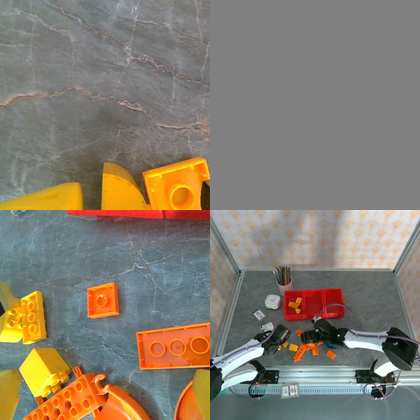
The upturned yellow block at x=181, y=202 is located 3.6 cm from the end effector's fingertips.
